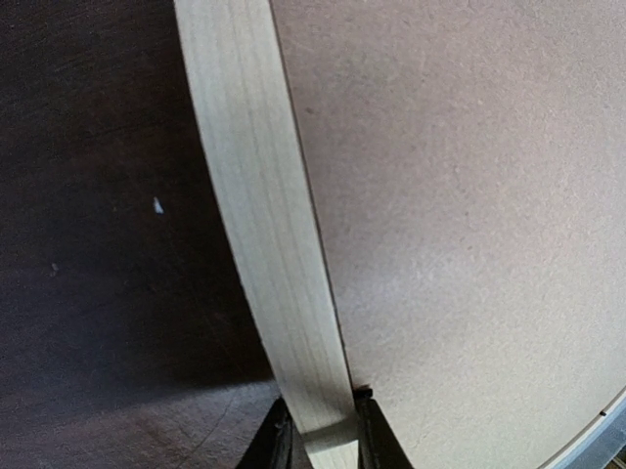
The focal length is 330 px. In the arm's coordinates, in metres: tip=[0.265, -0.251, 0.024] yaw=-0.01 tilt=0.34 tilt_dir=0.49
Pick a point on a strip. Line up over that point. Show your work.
Strip: at (236, 75)
Where the gripper would land: (324, 414)
Gap right in the picture: about -0.020 m
Gap up in the picture: about 0.092 m
Picture right, in the arm's axes = (cos(yaw), sin(yaw)) = (cos(-0.01), sin(-0.01)) = (1.000, -0.010)
Picture up, in the arm's axes = (-sin(yaw), cos(yaw)) = (0.010, 1.000)
Move = gap right * picture right + gap up * picture up = -0.020 * (1.000, -0.010) + 0.092 * (0.010, 1.000) = (-0.019, 0.092) m
New position = tip + move = (0.265, -0.251) + (-0.019, 0.092) = (0.246, -0.159) m
Length of the move = sqrt((-0.019)^2 + 0.092^2) = 0.094 m
Lined up to begin with (within 0.02 m)? 0.094 >= 0.02, so no
